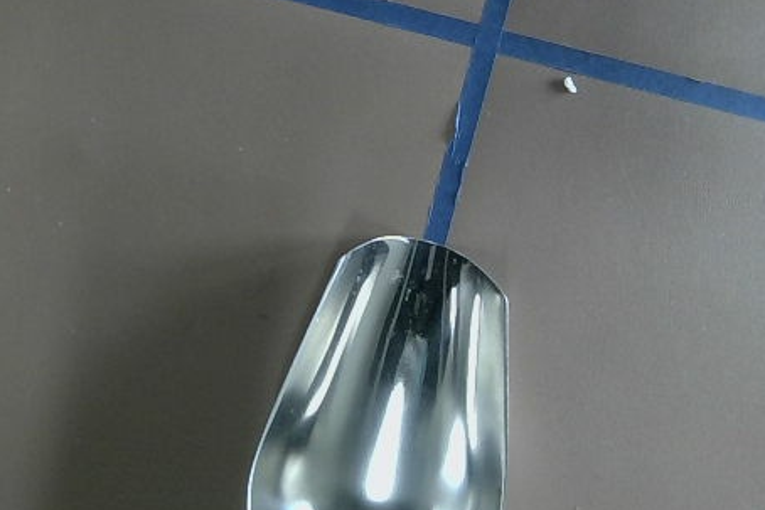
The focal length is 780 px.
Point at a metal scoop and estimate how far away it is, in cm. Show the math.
Location: (376, 487)
Edges: (268, 422), (504, 428)
Apparent span = √((504 − 268)² + (428 − 422)²) = 236 px
Actual span ≈ 9.6 cm
Depth = focal length × actual span ÷ apparent span = 780 × 9.6 ÷ 236 = 31.7 cm
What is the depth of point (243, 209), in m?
0.333
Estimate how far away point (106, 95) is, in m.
0.331
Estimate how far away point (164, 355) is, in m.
0.335
